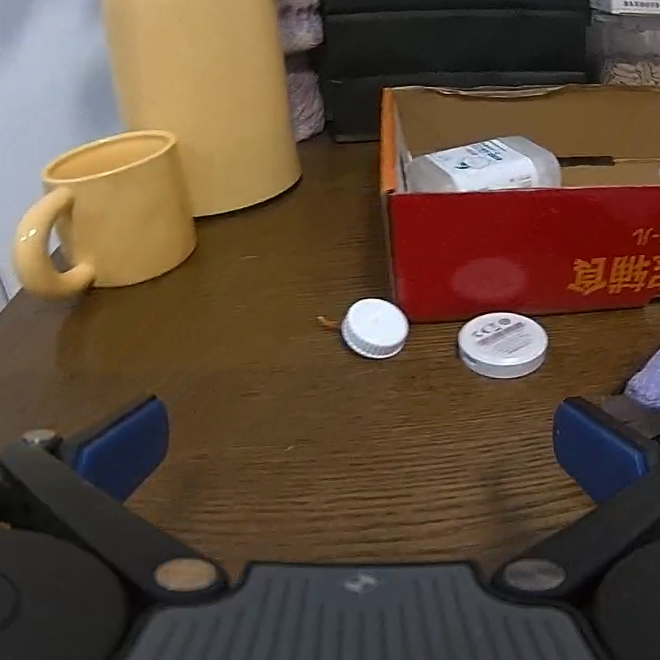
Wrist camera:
If the robot grabbed at the view's centre and missed the yellow mug, on which side of the yellow mug did that attempt land, right or left? Answer in JSON. Answer: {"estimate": "right"}
In pixel coordinates where y counts downward from the top row, which of the white cap near (376, 328) or the yellow mug has the larger y value? Answer in JSON. Answer: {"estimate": "the white cap"}
With pixel x growing to the right, is the x of the white cap near (376, 328) minus the x of the yellow mug positive or negative? Answer in JSON. Answer: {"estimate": "positive"}
If you convert top-origin pixel y to y-up coordinates using y' = height - y, which has the smaller y', the white cap near (376, 328) or the yellow mug? Answer in JSON. Answer: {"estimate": "the white cap"}
